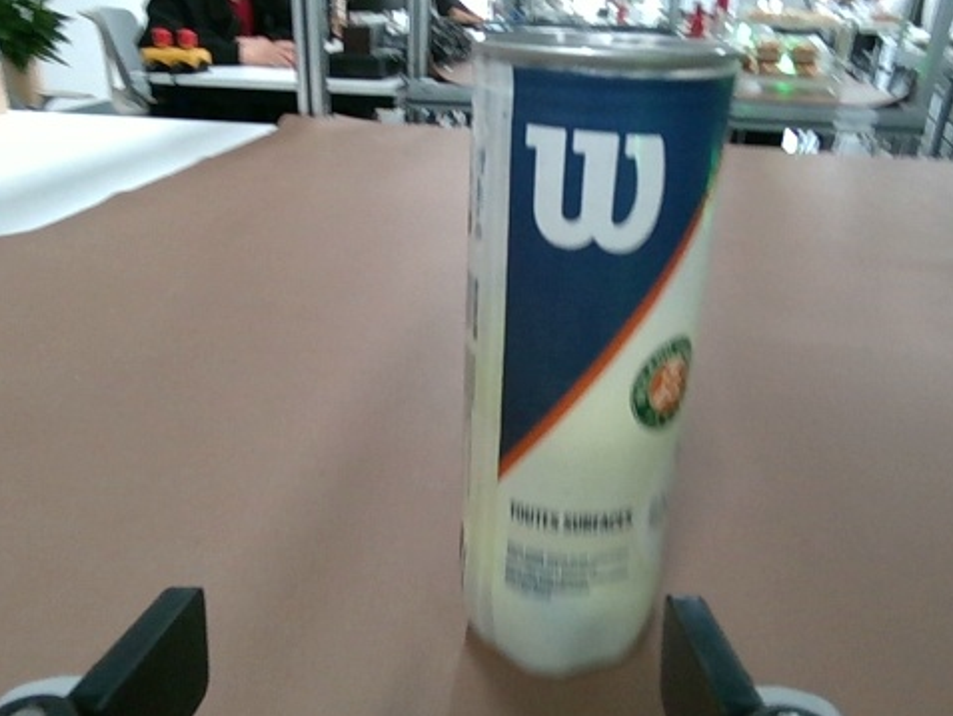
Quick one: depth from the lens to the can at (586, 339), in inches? 8.4 inches.
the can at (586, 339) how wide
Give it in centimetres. Close to 6.7 centimetres.
